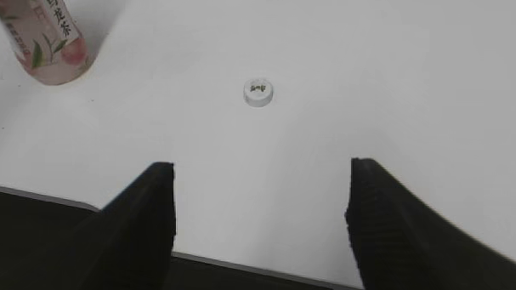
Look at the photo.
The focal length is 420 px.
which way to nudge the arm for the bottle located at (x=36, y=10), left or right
left

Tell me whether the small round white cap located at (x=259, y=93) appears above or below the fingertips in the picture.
above

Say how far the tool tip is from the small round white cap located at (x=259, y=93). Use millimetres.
approximately 299 millimetres

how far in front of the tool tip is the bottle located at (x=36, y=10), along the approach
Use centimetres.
approximately 27.4 centimetres

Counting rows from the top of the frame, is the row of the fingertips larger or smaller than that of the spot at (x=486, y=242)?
smaller

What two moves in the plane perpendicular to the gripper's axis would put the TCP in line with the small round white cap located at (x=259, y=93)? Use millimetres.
1 millimetre right; 90 millimetres down

